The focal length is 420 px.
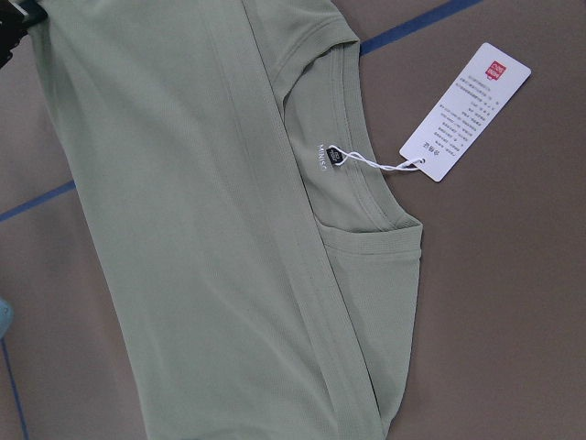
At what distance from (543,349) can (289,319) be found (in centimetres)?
20.4

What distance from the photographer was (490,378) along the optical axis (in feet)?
1.062

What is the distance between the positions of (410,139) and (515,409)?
8.64 inches

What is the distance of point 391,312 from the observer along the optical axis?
35.0cm

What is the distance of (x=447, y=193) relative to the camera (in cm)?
32.7

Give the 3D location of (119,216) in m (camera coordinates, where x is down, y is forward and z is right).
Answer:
(-0.002, 0.480, -0.198)

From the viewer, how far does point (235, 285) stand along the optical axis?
0.416m

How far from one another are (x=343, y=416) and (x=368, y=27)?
33.2cm

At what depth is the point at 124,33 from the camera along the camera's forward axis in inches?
17.82

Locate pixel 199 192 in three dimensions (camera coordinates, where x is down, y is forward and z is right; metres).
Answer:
(-0.027, 0.426, -0.096)

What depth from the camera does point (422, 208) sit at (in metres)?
0.336

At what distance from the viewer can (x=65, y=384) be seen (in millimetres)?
548

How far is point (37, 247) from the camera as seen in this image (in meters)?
0.549

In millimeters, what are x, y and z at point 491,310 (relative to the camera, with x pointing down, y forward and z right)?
(69, 320, 149)

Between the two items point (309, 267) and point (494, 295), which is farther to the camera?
point (309, 267)

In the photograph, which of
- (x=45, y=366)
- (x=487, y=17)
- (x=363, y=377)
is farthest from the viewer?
(x=45, y=366)

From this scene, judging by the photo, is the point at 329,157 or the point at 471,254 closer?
the point at 471,254

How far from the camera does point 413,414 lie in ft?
1.155

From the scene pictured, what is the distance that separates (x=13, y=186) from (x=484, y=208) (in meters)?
0.573

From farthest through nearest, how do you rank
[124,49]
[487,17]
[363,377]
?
[124,49], [363,377], [487,17]

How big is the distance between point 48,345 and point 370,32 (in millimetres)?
543

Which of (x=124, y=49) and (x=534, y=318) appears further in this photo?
(x=124, y=49)

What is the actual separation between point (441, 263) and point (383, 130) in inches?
4.57
